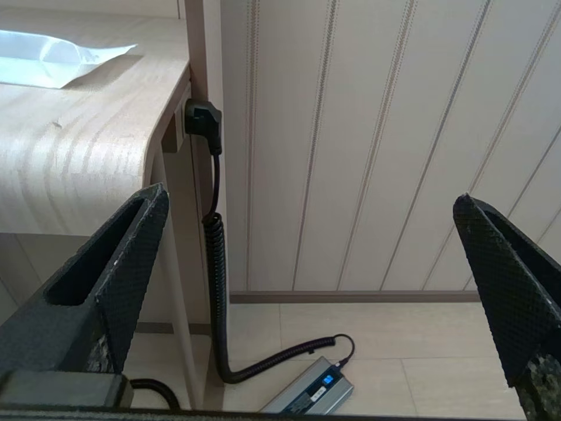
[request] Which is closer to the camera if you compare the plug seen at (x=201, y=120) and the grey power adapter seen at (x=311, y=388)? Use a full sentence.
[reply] Of the plug seen at (x=201, y=120) and the grey power adapter seen at (x=311, y=388), the lower depth value goes to the plug.
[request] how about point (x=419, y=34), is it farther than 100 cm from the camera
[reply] no
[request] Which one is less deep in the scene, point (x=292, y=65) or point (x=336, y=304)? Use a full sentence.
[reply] Between point (x=336, y=304) and point (x=292, y=65), the nearer to the camera turns out to be point (x=292, y=65).
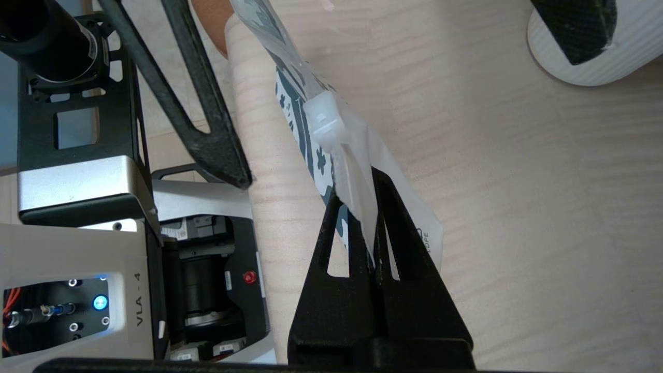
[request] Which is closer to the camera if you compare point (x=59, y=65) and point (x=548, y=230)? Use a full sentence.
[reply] Of point (x=59, y=65) and point (x=548, y=230), the lower depth value goes to point (x=548, y=230).
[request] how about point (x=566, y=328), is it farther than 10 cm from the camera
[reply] yes
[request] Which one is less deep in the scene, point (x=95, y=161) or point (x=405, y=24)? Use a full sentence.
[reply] Between point (x=405, y=24) and point (x=95, y=161), the nearer to the camera turns out to be point (x=405, y=24).
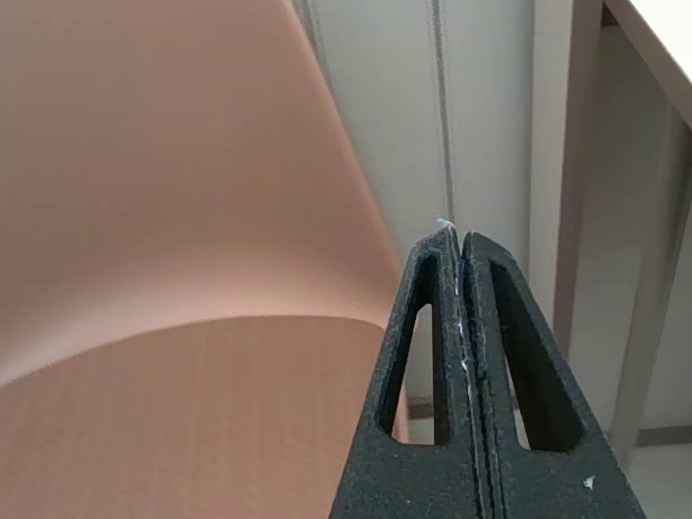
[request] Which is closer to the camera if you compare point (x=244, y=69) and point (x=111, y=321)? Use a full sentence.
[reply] Of point (x=244, y=69) and point (x=111, y=321), the lower depth value goes to point (x=244, y=69).
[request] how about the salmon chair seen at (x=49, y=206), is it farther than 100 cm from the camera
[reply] no
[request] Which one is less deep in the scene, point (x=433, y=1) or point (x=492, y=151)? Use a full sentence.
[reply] Between point (x=492, y=151) and point (x=433, y=1), the nearer to the camera turns out to be point (x=433, y=1).
